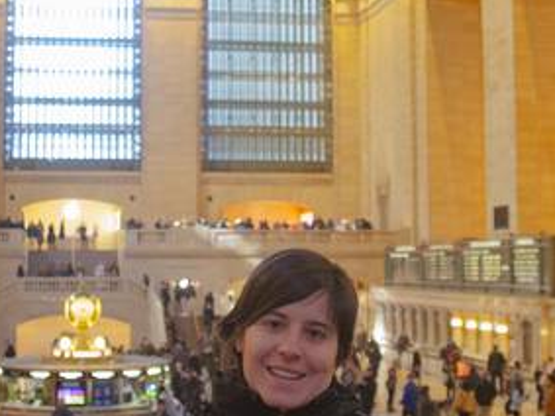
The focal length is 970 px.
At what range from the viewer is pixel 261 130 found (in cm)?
4135

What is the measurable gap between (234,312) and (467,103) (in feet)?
105

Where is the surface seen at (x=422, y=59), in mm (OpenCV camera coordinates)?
(4768, -4857, 32569)

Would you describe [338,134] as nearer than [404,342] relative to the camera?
No

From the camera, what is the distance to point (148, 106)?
130ft

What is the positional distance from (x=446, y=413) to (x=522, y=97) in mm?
11667

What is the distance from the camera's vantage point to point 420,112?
107 feet

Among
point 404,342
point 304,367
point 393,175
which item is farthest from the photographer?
point 393,175

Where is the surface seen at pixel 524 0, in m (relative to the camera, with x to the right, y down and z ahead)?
(6.48, -5.42, 26.13)

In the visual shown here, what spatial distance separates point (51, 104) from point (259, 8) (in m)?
9.55

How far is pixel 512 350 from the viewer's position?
2112 centimetres

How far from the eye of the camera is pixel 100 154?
1582 inches

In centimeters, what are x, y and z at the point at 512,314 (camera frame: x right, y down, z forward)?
(512, 234, 2130)

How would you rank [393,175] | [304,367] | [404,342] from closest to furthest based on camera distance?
[304,367]
[404,342]
[393,175]

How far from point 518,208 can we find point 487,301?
14.1 ft

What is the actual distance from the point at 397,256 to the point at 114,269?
31.3 feet

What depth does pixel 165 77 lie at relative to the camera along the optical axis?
39.8m

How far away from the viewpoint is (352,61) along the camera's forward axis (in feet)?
135

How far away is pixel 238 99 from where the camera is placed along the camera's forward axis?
1625 inches

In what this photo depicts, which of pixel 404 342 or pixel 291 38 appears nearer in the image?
pixel 404 342

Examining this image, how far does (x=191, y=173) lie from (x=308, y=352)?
38.4 m

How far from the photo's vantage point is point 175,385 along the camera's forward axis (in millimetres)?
17235

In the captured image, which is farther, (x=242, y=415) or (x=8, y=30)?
(x=8, y=30)
